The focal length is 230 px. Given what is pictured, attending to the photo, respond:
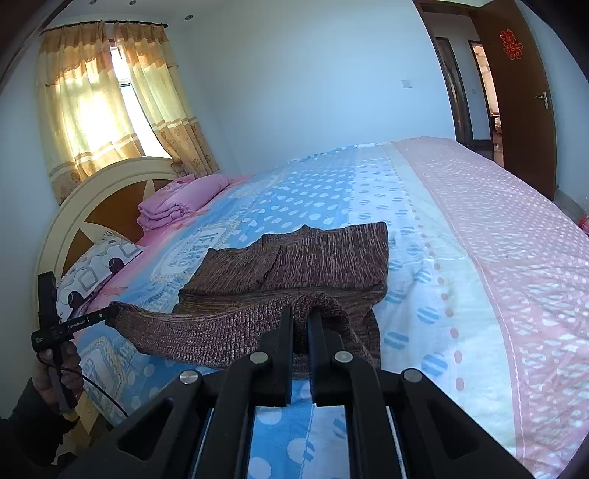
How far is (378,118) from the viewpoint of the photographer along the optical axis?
5.966ft

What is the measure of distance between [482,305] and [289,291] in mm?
298

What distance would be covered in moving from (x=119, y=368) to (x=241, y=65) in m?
2.672

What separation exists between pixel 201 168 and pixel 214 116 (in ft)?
2.902

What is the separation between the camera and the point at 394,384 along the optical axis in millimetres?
63

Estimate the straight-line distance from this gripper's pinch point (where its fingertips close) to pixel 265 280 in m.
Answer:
0.298

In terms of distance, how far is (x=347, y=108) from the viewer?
184.6cm

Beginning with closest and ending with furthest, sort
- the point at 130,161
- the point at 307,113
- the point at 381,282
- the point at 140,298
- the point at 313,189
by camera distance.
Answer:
the point at 381,282 → the point at 140,298 → the point at 313,189 → the point at 130,161 → the point at 307,113

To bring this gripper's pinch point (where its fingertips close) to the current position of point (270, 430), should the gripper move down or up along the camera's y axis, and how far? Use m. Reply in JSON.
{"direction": "down", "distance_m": 0.156}

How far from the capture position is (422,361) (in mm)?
199

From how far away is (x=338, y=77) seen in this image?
1677 mm

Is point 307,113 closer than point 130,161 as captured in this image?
No

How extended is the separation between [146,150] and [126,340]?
150.6cm

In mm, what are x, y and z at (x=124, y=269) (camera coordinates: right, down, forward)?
(-762, 73, 785)

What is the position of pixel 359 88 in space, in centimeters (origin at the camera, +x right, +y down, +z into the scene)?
(60.1, -158.7, 169.5)

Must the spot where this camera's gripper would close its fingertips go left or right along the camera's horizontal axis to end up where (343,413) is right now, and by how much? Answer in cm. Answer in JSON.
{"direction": "right", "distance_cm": 4.6}

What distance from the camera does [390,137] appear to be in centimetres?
189.1

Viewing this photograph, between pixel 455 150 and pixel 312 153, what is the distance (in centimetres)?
164.8

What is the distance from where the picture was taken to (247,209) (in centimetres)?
84.1

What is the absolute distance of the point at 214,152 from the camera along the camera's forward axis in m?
2.017

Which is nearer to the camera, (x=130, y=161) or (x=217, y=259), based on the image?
(x=217, y=259)

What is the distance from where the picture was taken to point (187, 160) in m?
1.575

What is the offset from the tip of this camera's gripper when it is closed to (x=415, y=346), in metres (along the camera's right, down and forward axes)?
(0.135, 0.070, 0.090)

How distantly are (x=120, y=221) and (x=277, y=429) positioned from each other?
4.796 ft

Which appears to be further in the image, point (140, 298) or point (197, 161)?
point (197, 161)

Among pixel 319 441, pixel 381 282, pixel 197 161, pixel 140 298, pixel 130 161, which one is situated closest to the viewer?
pixel 319 441

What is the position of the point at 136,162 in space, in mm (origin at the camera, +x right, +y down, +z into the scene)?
(-1113, -632, 1184)
